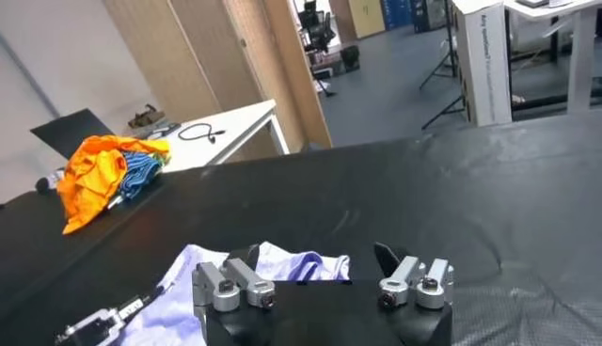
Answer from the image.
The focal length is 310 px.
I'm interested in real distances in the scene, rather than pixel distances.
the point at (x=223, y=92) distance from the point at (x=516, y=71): 8.2ft.
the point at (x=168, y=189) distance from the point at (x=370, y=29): 23.2ft.
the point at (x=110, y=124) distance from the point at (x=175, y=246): 11.6ft.
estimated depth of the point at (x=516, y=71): 8.7ft.
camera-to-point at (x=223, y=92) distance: 7.5ft.
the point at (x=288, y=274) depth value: 1.1ft.
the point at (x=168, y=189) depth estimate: 2.7ft.
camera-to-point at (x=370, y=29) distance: 22.3ft.
